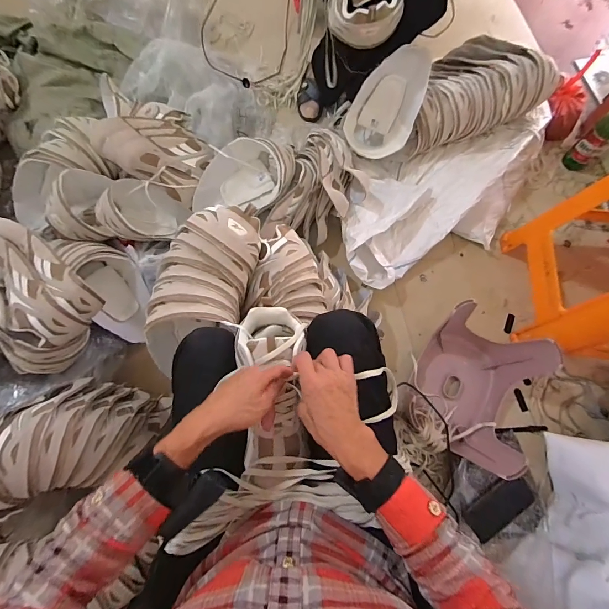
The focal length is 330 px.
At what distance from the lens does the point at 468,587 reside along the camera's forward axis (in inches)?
11.89

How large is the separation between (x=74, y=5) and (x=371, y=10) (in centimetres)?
103.6

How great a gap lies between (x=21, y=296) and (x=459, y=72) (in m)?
1.158

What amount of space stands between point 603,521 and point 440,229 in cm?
75.0

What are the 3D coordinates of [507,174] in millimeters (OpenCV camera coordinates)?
(597, -383, 985)

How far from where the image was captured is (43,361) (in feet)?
2.254

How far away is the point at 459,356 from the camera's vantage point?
89.0cm

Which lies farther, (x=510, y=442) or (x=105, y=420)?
(x=510, y=442)

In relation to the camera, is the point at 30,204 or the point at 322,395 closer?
the point at 322,395

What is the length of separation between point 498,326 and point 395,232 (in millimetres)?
392

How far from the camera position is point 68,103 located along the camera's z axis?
100.3 cm

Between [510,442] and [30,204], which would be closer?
[510,442]

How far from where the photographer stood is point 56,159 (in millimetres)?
848

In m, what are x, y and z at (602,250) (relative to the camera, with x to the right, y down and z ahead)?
(0.891, -0.161, 1.001)

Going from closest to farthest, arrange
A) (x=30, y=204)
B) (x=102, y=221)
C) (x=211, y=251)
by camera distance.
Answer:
(x=211, y=251)
(x=102, y=221)
(x=30, y=204)

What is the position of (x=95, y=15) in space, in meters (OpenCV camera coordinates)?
(-0.685, -0.948, 1.097)

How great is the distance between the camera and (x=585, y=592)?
0.638 m

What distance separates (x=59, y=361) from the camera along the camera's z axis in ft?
2.314

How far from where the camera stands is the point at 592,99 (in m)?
1.151

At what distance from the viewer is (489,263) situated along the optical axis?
97.6 centimetres

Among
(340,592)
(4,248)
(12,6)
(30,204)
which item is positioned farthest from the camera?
(12,6)

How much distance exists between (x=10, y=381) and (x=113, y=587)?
18.38 inches

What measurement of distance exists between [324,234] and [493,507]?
30.83 inches
